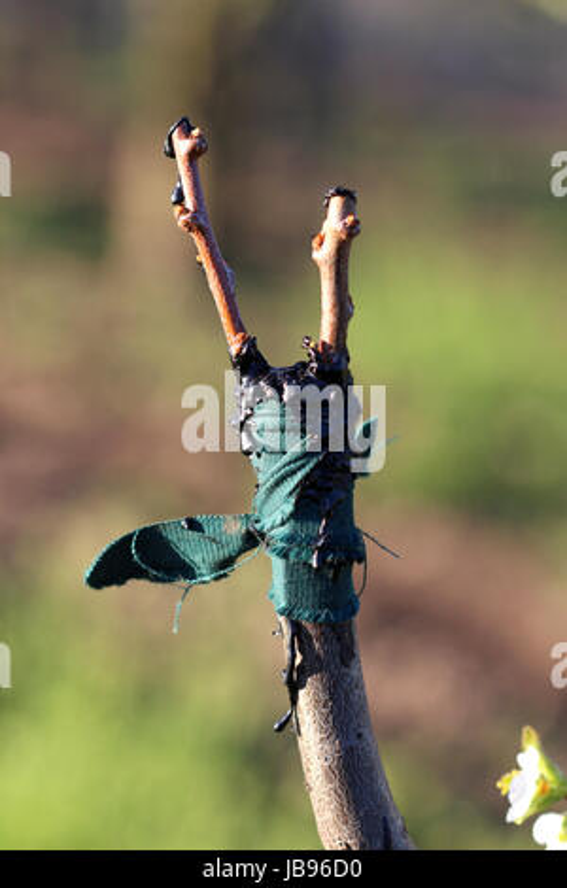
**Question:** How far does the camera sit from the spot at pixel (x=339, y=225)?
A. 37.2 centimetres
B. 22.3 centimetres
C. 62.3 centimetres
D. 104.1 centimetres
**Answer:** A

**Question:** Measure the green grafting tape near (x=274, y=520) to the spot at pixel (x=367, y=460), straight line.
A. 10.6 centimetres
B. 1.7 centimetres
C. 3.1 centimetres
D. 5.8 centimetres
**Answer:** C

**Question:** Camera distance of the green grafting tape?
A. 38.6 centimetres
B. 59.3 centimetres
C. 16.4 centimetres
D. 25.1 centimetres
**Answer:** A

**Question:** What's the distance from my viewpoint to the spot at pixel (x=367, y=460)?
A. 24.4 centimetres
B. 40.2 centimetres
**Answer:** B

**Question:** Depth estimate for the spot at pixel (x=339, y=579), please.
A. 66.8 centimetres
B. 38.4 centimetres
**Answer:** B

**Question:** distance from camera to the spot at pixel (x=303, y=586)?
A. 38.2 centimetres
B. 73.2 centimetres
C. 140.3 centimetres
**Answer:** A

